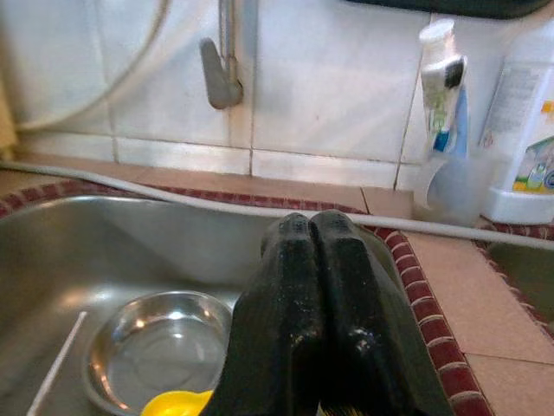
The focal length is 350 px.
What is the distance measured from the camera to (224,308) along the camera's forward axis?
0.419 meters

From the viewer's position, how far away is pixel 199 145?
0.461 m

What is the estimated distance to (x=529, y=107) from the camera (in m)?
0.340

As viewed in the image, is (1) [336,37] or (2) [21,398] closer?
(2) [21,398]

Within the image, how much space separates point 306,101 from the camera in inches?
16.90

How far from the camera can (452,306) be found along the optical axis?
0.830 ft

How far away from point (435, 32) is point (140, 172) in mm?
369

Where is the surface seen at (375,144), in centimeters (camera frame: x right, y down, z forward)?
(12.5, -7.5, 44.0)

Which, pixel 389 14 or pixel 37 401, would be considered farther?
pixel 389 14

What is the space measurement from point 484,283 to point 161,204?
1.075ft

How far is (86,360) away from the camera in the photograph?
13.58 inches

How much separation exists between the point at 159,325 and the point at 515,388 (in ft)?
1.138

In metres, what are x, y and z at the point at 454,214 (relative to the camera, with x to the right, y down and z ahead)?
(0.180, 0.011, 0.349)

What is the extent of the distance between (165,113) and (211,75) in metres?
0.120

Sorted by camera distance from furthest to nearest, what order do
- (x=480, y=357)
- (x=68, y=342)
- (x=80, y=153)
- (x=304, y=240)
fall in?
1. (x=80, y=153)
2. (x=68, y=342)
3. (x=480, y=357)
4. (x=304, y=240)

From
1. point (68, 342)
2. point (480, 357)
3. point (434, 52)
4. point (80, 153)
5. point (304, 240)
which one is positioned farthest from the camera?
point (80, 153)

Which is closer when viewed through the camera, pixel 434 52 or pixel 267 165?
pixel 434 52

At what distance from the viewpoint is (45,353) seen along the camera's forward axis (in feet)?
1.201

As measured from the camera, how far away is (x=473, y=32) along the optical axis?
1.257ft

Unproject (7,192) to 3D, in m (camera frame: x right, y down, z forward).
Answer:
(-0.289, -0.011, 0.369)

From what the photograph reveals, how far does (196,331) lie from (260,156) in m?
0.230

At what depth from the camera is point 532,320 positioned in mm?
244

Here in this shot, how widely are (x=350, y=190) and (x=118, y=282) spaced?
315mm
